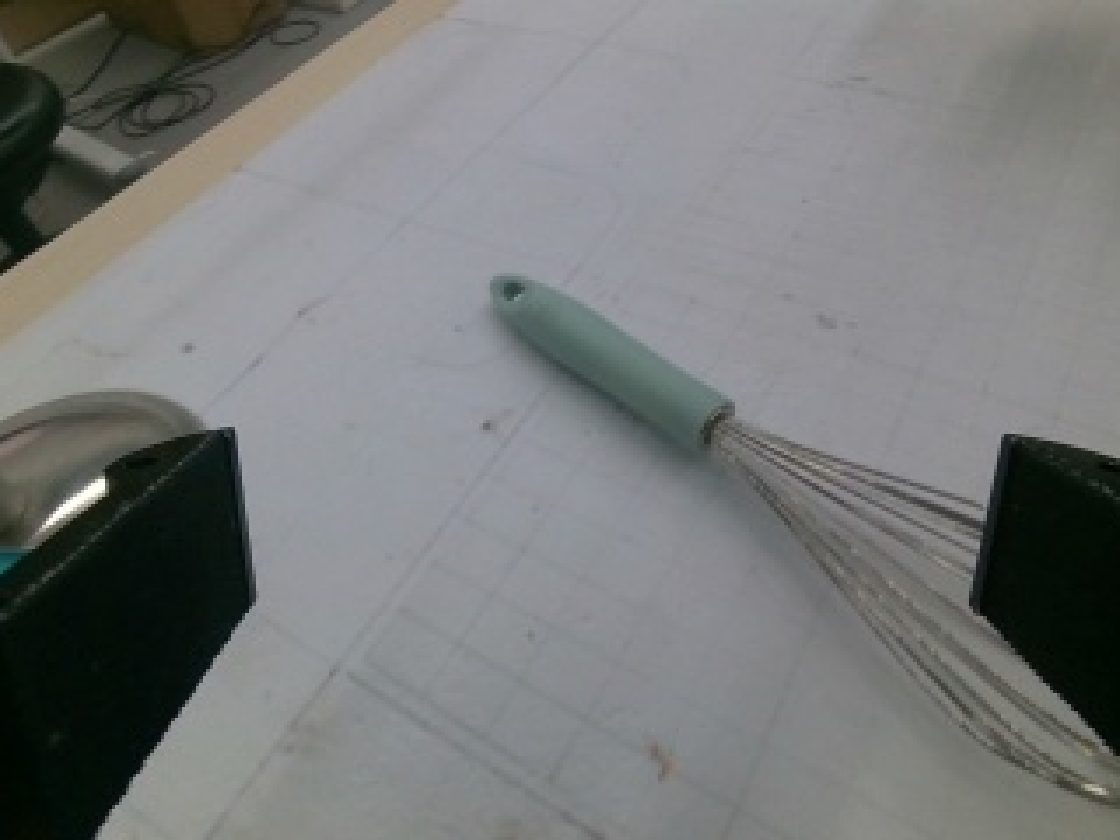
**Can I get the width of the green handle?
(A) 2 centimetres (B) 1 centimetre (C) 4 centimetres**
A

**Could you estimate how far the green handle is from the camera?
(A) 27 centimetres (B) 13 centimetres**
A

